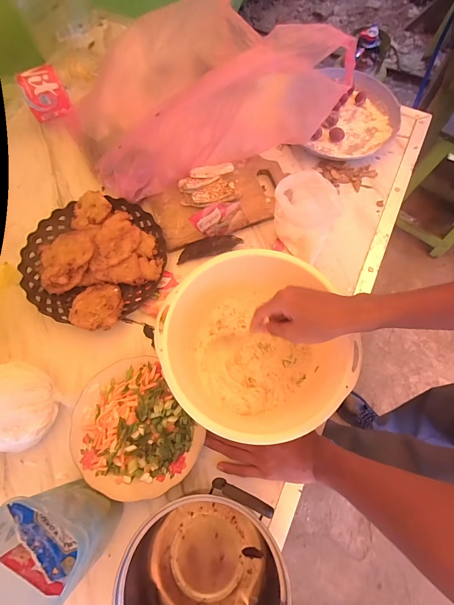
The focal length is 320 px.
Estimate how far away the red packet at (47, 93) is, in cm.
57.6
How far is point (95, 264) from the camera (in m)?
0.490
